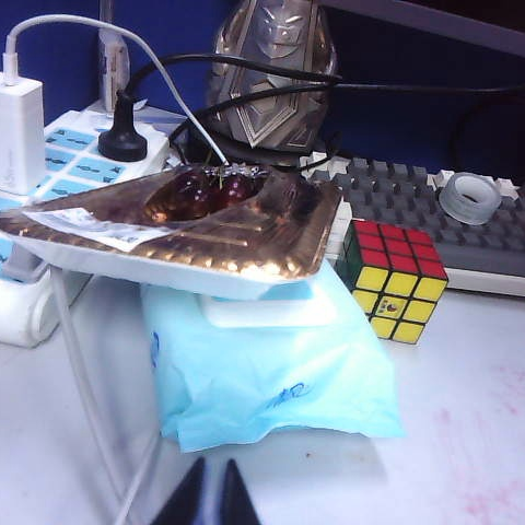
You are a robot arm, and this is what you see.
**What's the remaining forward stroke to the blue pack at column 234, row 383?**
4.0 in.

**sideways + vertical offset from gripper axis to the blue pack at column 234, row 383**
Left 0.2 in; down 2.9 in.

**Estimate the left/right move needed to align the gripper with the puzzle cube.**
Right 3.4 in.

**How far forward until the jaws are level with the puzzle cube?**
8.2 in.

